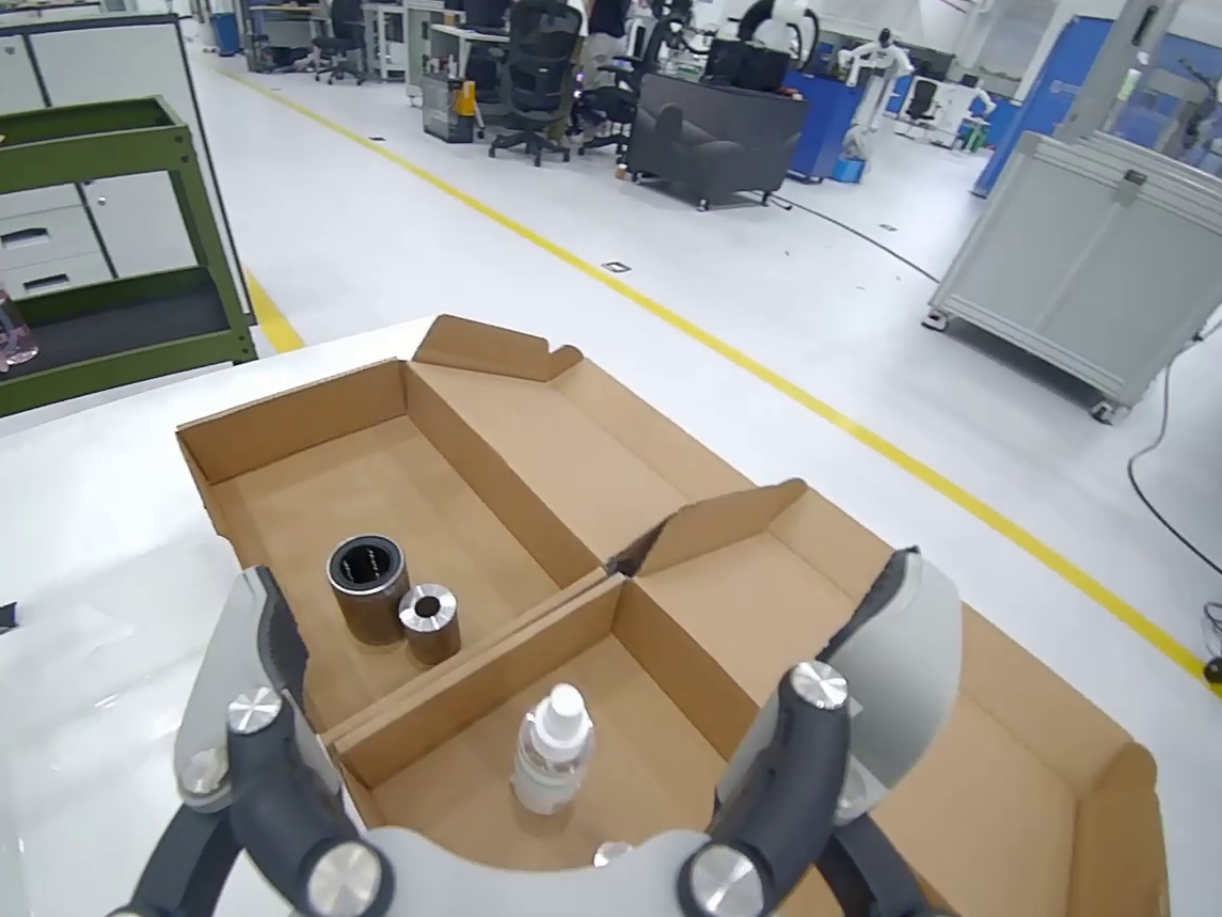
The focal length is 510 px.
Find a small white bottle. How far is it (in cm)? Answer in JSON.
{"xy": [554, 748], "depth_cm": 23.4}
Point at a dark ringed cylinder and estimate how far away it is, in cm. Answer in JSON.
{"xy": [368, 587], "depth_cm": 32.8}
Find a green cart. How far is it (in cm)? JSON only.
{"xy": [107, 314], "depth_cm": 97.5}
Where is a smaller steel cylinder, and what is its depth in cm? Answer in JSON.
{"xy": [429, 622], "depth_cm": 33.7}
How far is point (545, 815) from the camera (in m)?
0.31
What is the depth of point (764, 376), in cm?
171.1
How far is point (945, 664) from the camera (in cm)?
8.1
